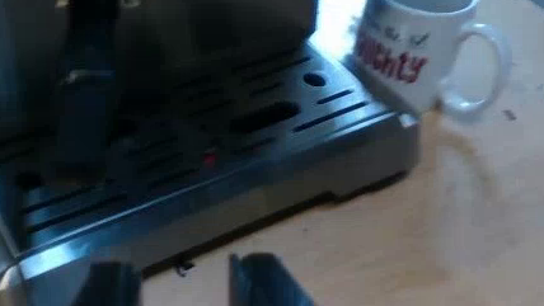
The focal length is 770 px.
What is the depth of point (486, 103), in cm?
59.6
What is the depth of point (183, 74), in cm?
55.4
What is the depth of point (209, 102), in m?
0.53
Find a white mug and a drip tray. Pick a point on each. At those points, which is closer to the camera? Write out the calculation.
White mug: at (426, 42), depth ≈ 57.4 cm
Drip tray: at (254, 136), depth ≈ 50.7 cm
Comparison: 50.7 < 57.4
Answer: drip tray
